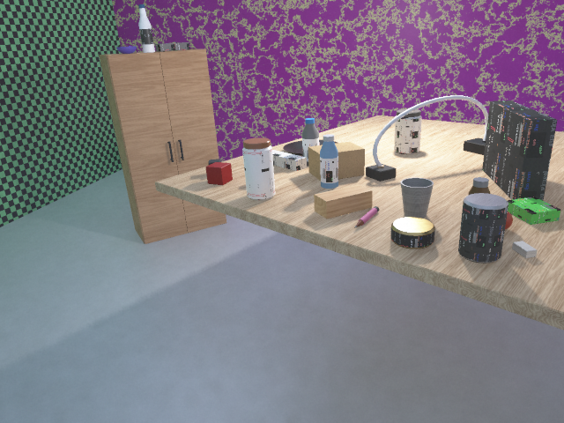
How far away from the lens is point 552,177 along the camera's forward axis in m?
1.17

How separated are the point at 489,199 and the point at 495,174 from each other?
17.68 inches

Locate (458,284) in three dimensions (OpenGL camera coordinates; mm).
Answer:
(300, -124, -729)

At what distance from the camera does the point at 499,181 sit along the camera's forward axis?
1.12 meters

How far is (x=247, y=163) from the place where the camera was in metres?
1.11

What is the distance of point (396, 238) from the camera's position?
0.85 m

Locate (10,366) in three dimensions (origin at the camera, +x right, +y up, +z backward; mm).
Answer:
(-1018, -579, -1676)

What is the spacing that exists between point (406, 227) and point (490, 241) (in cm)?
15.6

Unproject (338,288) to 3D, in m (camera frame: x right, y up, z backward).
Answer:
(0.263, -0.358, -2.013)

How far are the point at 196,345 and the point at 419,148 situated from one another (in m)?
1.11

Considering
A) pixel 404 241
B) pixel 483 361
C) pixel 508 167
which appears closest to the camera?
pixel 404 241

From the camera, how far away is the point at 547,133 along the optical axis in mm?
933

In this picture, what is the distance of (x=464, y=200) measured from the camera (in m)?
0.77

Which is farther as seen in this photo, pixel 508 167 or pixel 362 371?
pixel 362 371

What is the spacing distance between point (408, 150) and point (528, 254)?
0.74m

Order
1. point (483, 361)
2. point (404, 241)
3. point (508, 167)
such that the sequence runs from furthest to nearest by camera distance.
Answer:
point (483, 361)
point (508, 167)
point (404, 241)

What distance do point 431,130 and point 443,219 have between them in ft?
3.08

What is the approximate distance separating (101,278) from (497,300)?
2022 mm

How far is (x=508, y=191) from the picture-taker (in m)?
1.06

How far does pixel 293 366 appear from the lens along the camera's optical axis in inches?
61.53

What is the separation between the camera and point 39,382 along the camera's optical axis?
5.187 ft
